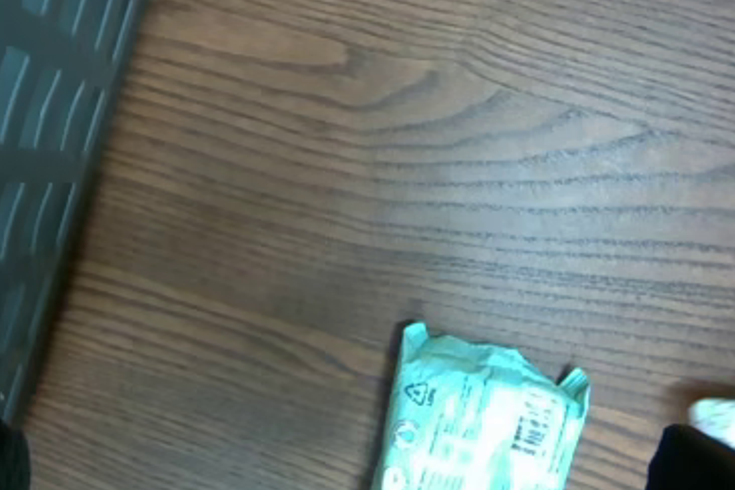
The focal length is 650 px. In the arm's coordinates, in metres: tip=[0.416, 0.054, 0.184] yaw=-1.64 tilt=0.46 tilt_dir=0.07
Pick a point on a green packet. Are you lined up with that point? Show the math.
Green packet: at (482, 420)
Where the gripper would land: (353, 302)
Gap right in the image ≈ 0.053 m
Gap up in the image ≈ -0.043 m
Image right, in the arm's axes = (cos(yaw), sin(yaw)) = (cos(-1.64), sin(-1.64)) = (-0.069, -0.998)
Image up, in the arm's axes = (-sin(yaw), cos(yaw)) = (0.998, -0.069)
Move = gap right * image right + gap up * image up = 0.053 * (-0.069, -0.998) + (-0.043) * (0.998, -0.069) = (-0.047, -0.050) m
New position = tip + move = (0.416, 0.054) + (-0.047, -0.050) = (0.369, 0.004) m
Distance to move = sqrt((-0.047)^2 + (-0.050)^2) = 0.069 m
Lined up (within 0.02 m)? 0.069 >= 0.02, so no
